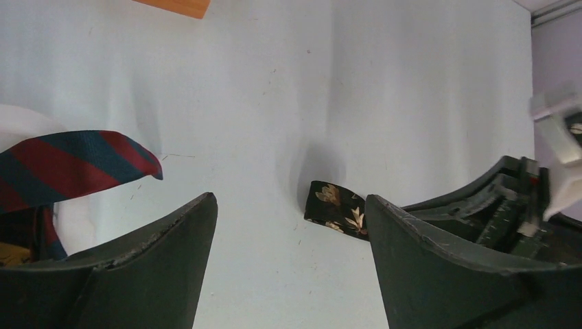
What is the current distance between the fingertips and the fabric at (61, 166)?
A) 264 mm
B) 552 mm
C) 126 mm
C) 126 mm

